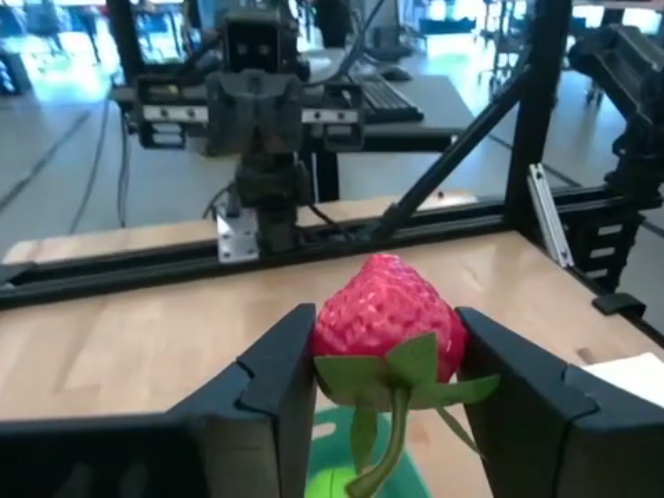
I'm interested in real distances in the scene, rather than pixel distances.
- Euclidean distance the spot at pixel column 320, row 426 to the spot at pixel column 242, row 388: 31 centimeters
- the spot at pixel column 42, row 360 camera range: 47 centimeters
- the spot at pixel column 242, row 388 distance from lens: 7 centimeters
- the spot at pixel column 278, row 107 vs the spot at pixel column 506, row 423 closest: the spot at pixel column 506, row 423
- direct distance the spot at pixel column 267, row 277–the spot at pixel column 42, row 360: 26 centimeters
